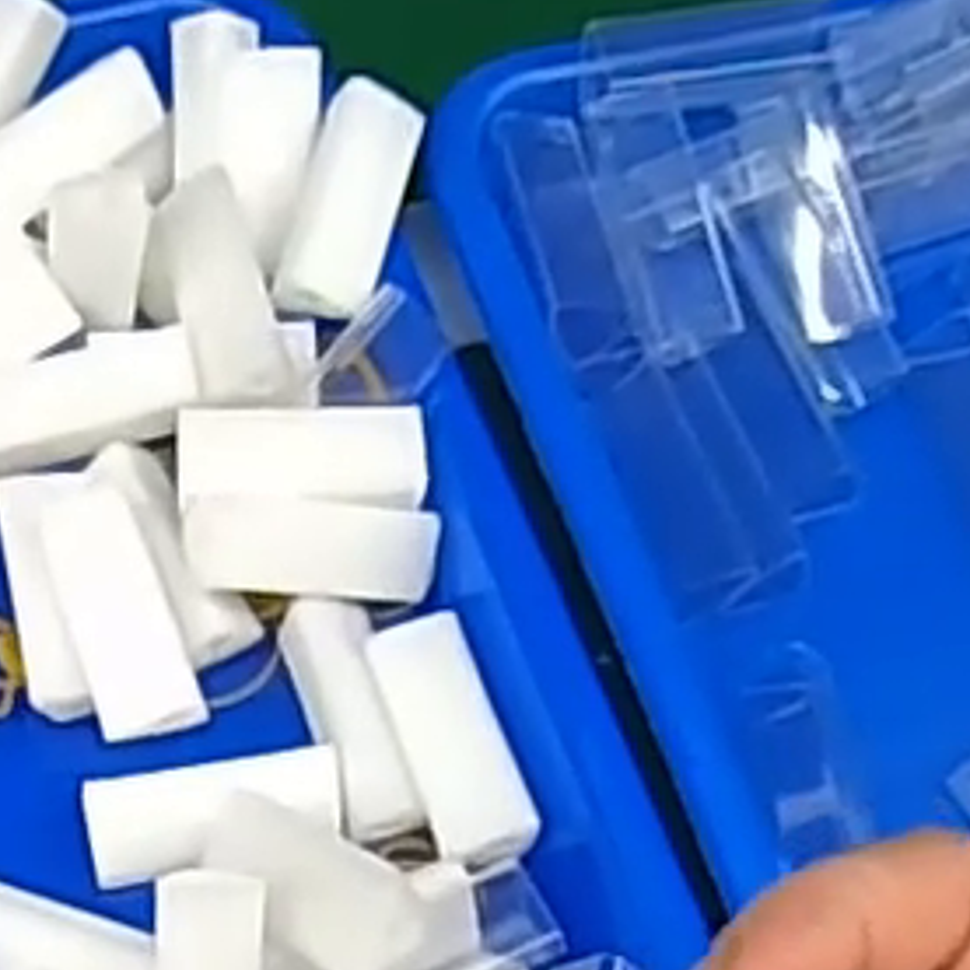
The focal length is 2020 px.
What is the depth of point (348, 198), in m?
0.40
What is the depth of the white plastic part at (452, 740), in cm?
36.4
